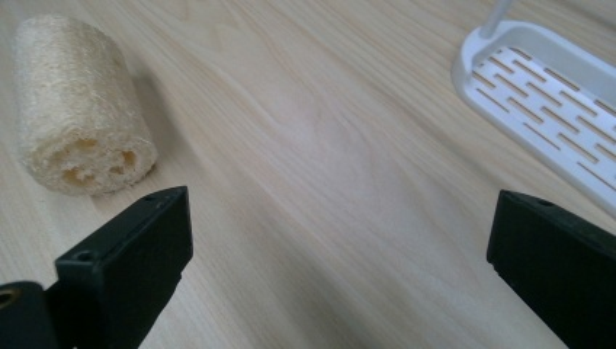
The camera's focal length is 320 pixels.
Which is further off, the white tray at [545, 80] or the loofah sponge at [77, 105]? Answer in a sentence.
Answer:
Between the white tray at [545, 80] and the loofah sponge at [77, 105], the more distant from the lens is the white tray.
What length does the loofah sponge at [77, 105] have (metres)? No need to be exact. Answer in a sentence.
Answer:
In the real world, the longest dimension of the loofah sponge at [77, 105] is about 0.09 metres.
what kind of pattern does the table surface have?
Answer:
light wood grain
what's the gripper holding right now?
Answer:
nothing, it's empty
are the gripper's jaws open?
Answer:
yes, they're wide apart
